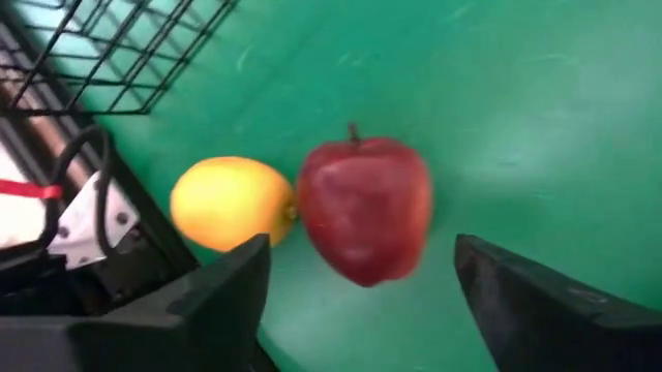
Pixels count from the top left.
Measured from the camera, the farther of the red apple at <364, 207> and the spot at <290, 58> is the spot at <290, 58>.
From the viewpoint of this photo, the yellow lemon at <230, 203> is 0.179 m away.
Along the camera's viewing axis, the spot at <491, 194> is 0.187 m out.
